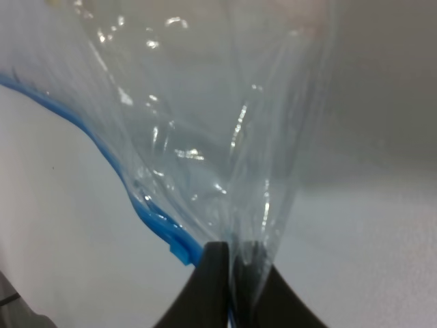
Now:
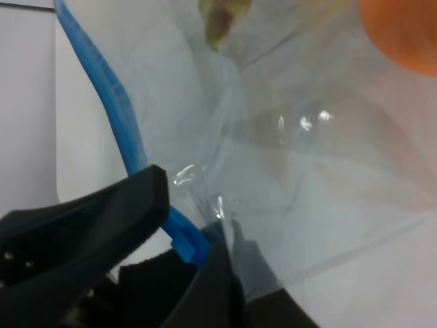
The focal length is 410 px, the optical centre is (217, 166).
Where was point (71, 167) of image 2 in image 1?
out of view
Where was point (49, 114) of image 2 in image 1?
out of view
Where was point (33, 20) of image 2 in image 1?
out of view
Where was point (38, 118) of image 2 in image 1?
out of view
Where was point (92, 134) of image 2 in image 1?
out of view
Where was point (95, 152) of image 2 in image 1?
out of view
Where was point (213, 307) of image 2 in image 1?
on the gripper
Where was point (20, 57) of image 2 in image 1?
out of view
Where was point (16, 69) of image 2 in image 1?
out of view
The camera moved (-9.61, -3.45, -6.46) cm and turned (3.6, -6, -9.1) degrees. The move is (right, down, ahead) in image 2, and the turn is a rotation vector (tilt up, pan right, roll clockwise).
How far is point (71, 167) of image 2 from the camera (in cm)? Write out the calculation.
Match in image 1: out of view, so can't triangulate
Depth ≈ 60.9 cm
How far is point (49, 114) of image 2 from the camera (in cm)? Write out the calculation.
Match in image 1: out of view, so can't triangulate
Depth ≈ 60.7 cm
